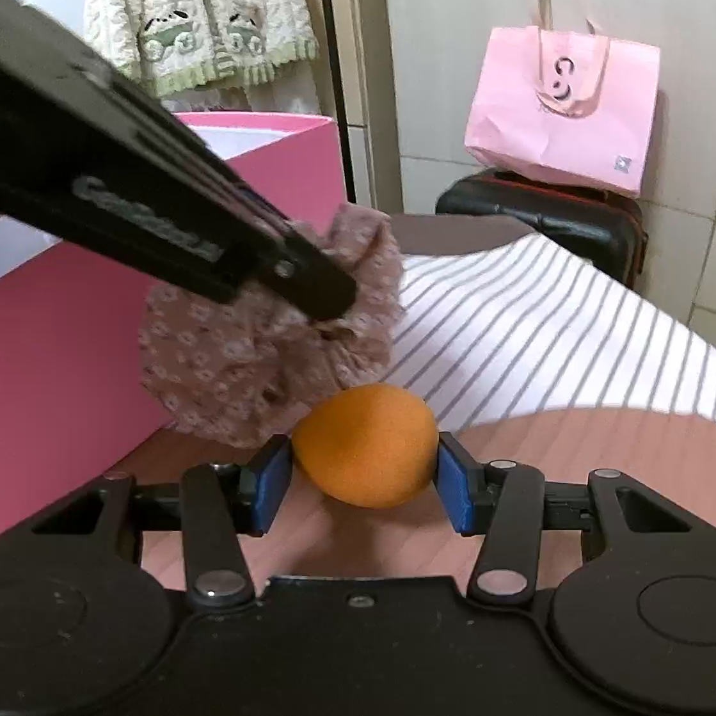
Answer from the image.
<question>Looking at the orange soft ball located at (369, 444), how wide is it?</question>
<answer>~0.040 metres</answer>
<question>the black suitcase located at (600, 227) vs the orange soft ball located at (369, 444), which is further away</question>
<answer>The black suitcase</answer>
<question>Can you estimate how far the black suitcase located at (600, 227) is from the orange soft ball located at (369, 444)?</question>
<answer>~0.678 metres</answer>
